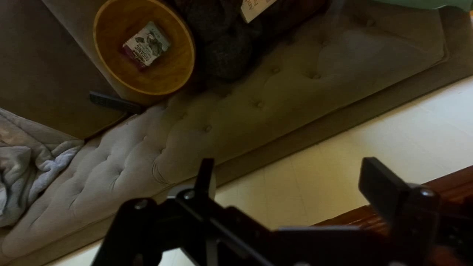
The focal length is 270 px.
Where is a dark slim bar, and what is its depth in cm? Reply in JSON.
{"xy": [114, 103], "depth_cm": 98.2}
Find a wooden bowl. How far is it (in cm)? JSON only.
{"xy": [173, 70], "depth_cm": 85.7}
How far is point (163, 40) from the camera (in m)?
0.818
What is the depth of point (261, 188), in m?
0.704
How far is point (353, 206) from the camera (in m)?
0.521
